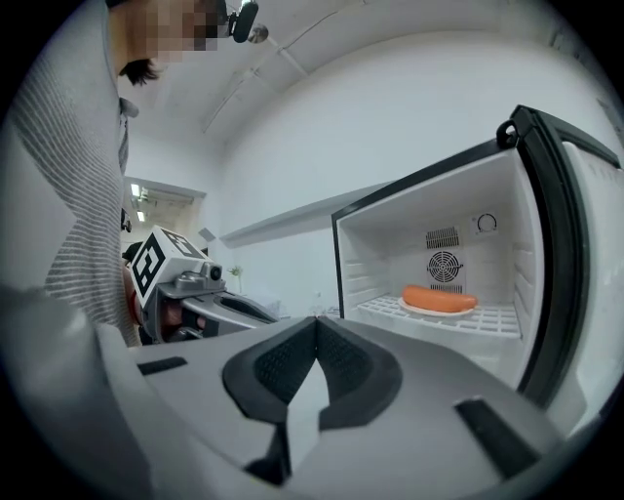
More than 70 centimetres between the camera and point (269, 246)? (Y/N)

Y

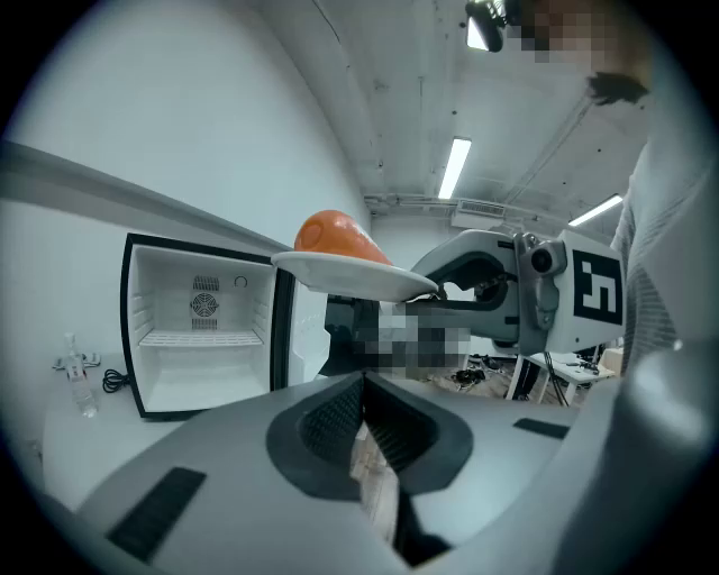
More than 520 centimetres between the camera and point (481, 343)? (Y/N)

N

